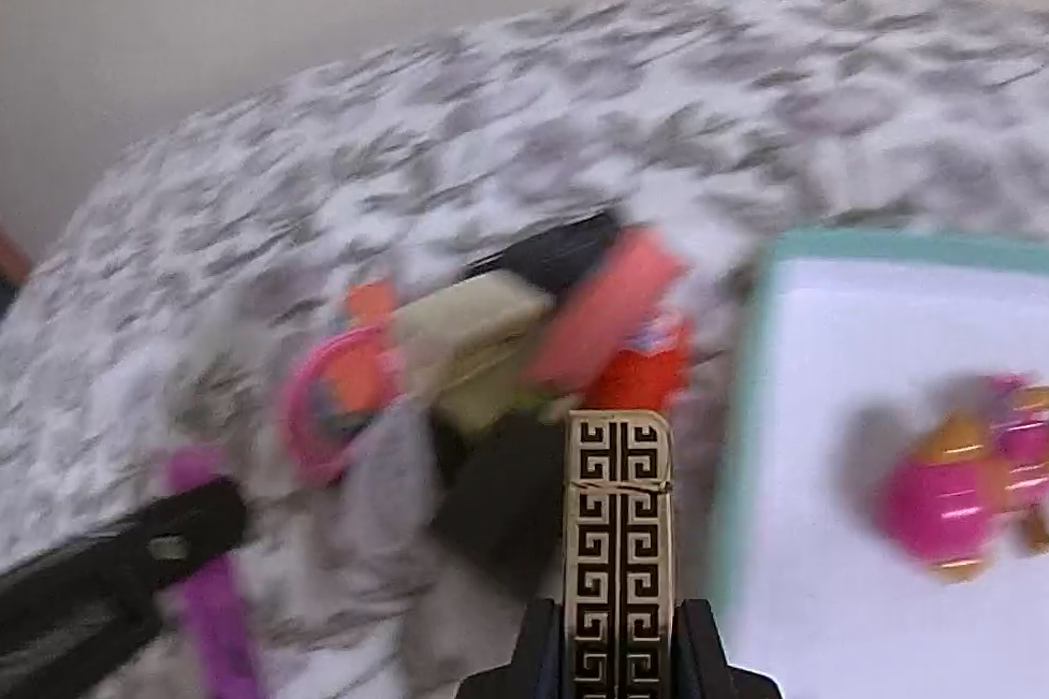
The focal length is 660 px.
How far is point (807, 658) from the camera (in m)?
0.185
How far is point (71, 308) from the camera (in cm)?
46.3
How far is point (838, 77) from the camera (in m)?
0.307
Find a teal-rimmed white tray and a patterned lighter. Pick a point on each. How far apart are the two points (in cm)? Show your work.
Teal-rimmed white tray: pixel (736, 441), depth: about 19.5 cm
Patterned lighter: pixel (615, 625), depth: about 11.6 cm
Gap across the image: about 4.9 cm
Depth gap = 19.5 - 11.6 = 7.9 cm
Total distance = sqrt(gap across the image^2 + depth gap^2) = sqrt(4.9^2 + 7.9^2) = 9.3 cm
